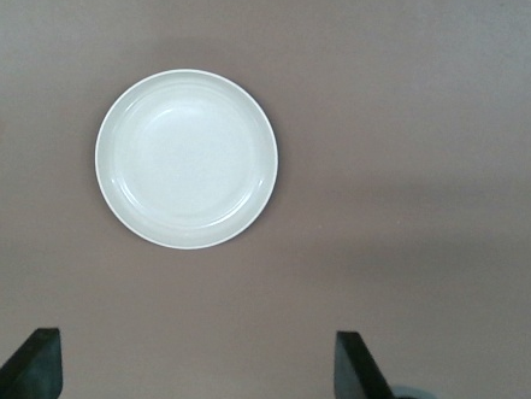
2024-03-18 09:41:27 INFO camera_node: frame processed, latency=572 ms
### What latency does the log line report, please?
572 ms

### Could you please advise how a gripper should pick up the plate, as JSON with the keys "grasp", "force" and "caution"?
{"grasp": "pinch the rim from one side", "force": "gentle but firm", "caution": "keep it level and avoid knocking it, as it may be breakable"}

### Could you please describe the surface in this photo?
A plain, smooth, brownish-grey surface.

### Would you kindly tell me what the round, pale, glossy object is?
It is a plate with a raised rim.

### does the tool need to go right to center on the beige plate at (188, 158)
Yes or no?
No.

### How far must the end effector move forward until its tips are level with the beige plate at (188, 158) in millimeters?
The along-axis distance from the fingertips to the beige plate at (188, 158) works out to 369 mm.

